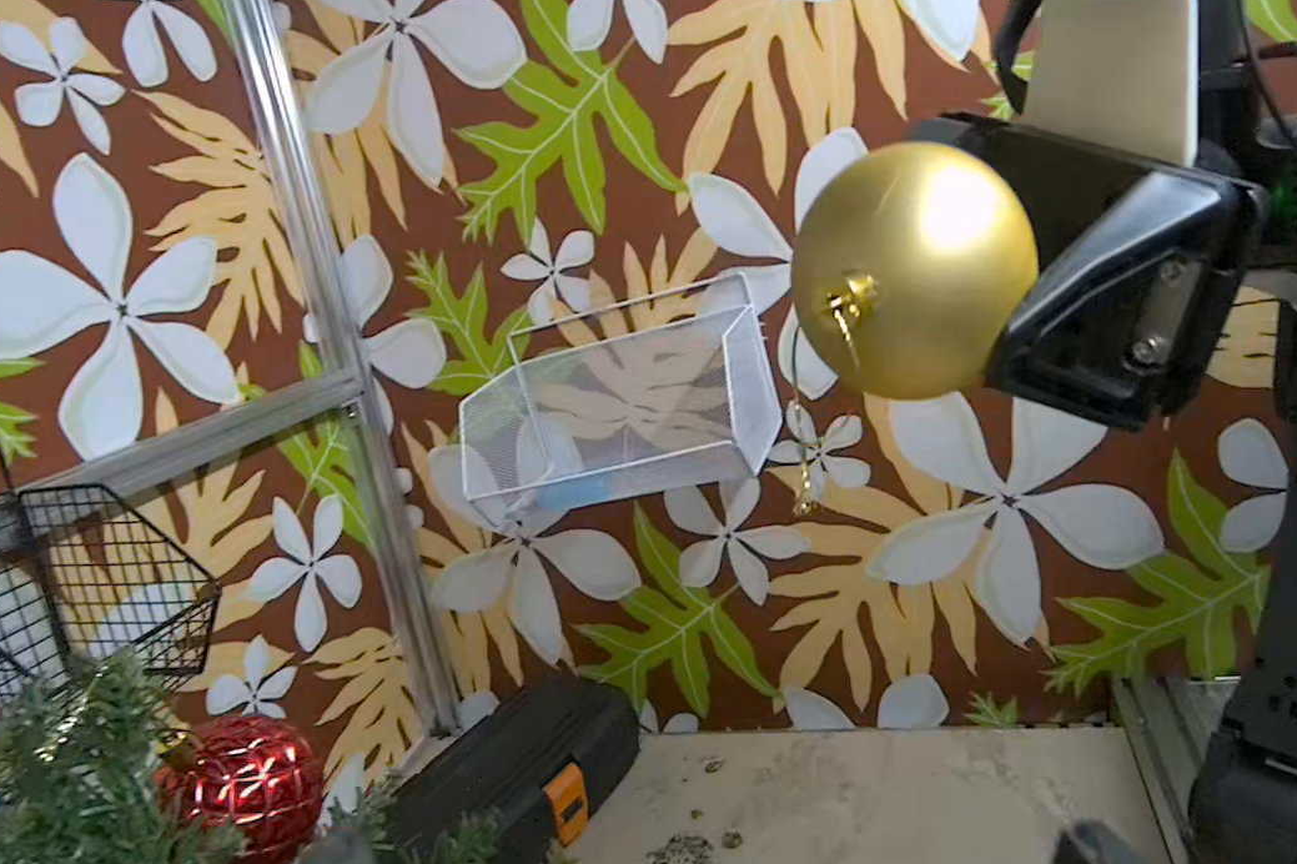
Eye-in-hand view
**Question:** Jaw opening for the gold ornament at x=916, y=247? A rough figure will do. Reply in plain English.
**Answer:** The gold ornament at x=916, y=247: about 5 cm.

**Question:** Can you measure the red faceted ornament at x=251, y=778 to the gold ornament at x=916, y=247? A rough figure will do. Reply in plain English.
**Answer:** Somewhere around 26 cm.

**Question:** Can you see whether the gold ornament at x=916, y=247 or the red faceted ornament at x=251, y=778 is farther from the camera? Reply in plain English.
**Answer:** the red faceted ornament

